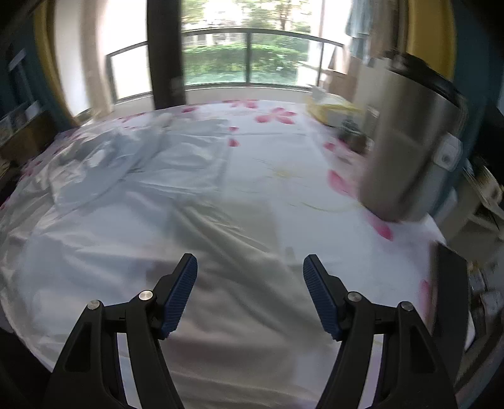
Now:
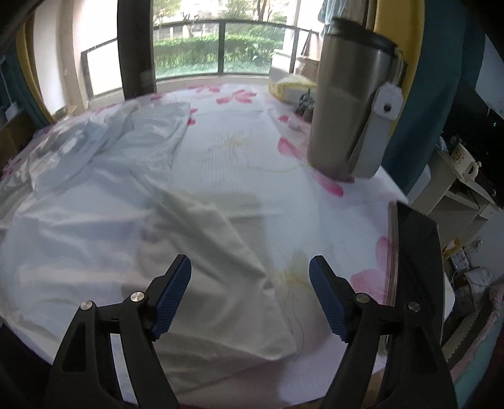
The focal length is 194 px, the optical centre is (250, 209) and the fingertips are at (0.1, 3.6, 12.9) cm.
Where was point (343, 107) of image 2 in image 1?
[402, 151]
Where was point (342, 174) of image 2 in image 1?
[392, 215]
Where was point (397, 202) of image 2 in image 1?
[437, 243]
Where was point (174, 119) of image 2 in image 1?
[215, 138]
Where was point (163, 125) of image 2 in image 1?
[204, 145]
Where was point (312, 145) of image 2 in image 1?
[367, 184]
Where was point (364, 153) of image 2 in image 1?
[419, 200]
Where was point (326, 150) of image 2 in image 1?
[381, 192]
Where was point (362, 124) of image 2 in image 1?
[420, 170]
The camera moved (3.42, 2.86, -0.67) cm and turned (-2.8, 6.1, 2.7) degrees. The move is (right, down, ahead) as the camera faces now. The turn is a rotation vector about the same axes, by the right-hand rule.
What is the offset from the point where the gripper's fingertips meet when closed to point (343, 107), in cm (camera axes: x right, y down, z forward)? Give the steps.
Match in image 1: (402, 151)
Lens distortion: too large to triangulate
Depth ≈ 13.8 cm
Right of the camera ≈ 8.1 cm
Down from the camera ≈ -8.9 cm
From the fingertips = (right, down, depth) - fingertips = (8.1, -8.9, 13.8) - (0.1, 3.6, 12.9) = (8.0, -12.5, 0.9) cm
Between the fingers? no
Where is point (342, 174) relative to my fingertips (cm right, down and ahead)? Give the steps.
Match in image 1: (392, 215)
Lens distortion: too large to triangulate
Depth ≈ 18.8 cm
Right of the camera ≈ 9.8 cm
Down from the camera ≈ -3.7 cm
From the fingertips = (right, down, depth) - fingertips = (9.8, -3.7, 18.8) - (0.1, 3.6, 12.9) = (9.7, -7.3, 5.9) cm
Between the fingers? no
